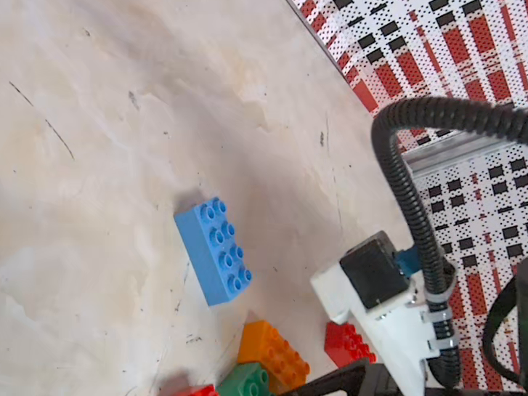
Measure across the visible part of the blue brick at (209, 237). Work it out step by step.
Actual size ≈ 6.2 cm
Opposite edges: (197, 205), (233, 297)
Apparent size = √((233 - 197)² + (297 - 205)²) = 99 px
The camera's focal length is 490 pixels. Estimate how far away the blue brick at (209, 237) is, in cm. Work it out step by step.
Depth = focal length · actual size / apparent size = 490 · 6.2 / 99 = 30.7 cm
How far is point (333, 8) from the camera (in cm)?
68.1
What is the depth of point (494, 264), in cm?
81.3
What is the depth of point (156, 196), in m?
0.32
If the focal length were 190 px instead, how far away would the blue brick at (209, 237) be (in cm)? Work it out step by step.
Depth = focal length · actual size / apparent size = 190 · 6.2 / 99 = 11.9 cm
